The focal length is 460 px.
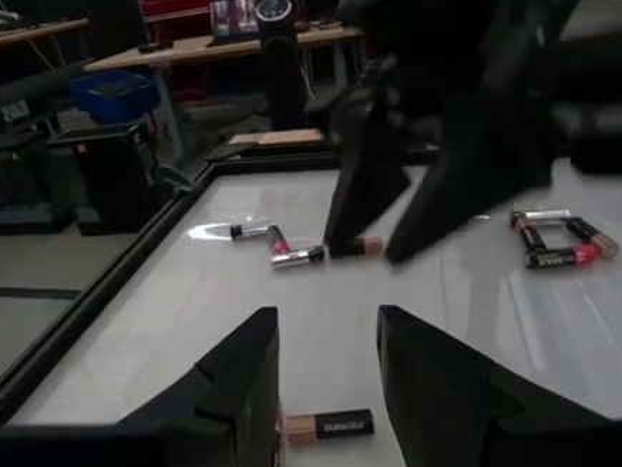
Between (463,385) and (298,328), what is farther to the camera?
(298,328)

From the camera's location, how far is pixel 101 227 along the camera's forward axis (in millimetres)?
2527

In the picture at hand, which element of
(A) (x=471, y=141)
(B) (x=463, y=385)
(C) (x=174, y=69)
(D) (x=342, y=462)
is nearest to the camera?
(B) (x=463, y=385)

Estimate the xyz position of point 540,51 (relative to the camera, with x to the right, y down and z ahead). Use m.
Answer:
(0.086, -0.068, 0.178)

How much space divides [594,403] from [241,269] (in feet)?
0.933

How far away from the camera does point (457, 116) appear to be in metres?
0.199

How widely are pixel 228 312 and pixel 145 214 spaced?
2269 millimetres

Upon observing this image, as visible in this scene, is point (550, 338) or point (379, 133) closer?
point (379, 133)

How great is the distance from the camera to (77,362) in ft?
1.122

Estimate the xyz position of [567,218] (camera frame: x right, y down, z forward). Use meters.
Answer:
(0.227, -0.013, 0.418)

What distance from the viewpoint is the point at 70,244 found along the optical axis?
2434mm

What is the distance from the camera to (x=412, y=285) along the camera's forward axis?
0.375 metres

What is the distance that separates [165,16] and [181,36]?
168 mm

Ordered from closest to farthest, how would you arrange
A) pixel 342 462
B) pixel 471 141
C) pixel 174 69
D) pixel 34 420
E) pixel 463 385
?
pixel 463 385
pixel 471 141
pixel 342 462
pixel 34 420
pixel 174 69

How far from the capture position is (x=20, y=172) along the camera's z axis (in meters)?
2.513

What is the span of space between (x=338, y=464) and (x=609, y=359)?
179 mm

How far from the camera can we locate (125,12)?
348.3 cm

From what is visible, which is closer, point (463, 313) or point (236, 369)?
point (236, 369)

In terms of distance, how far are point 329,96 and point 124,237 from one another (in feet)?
7.804

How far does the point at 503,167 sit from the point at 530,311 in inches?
6.81

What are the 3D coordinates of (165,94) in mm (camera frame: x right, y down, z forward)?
(-1014, -967, 3190)

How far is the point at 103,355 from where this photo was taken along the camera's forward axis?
0.345m

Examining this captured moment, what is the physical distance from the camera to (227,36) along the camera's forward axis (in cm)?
285.1
